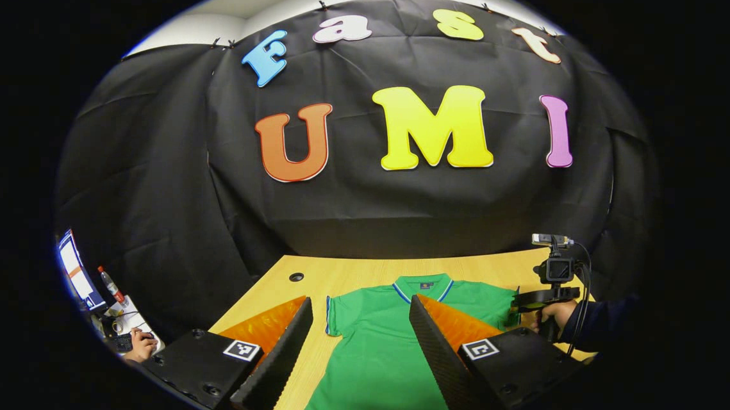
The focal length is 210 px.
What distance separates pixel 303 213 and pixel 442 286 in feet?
1.77

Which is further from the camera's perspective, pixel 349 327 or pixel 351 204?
pixel 351 204

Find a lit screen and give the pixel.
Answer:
(74, 269)

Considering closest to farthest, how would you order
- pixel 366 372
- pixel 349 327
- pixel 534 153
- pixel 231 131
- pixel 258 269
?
pixel 366 372 → pixel 349 327 → pixel 534 153 → pixel 231 131 → pixel 258 269

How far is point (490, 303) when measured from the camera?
1.281 feet

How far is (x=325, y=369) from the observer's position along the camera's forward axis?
278mm

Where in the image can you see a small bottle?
(110, 286)

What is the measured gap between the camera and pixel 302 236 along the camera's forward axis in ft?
2.45

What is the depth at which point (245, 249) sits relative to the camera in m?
0.80

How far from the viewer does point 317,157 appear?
660 millimetres

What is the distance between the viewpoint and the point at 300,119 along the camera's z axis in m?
0.65

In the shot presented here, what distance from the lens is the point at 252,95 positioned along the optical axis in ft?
2.12

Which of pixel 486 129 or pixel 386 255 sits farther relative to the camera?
pixel 386 255

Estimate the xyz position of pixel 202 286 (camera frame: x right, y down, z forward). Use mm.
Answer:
(-697, 379, 602)

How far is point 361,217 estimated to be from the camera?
2.233 feet

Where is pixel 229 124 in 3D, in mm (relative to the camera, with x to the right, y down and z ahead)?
(-553, -388, 651)

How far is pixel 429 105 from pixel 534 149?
39.7 cm

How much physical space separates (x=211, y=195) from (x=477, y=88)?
1078 millimetres

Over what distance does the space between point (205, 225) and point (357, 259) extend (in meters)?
0.65
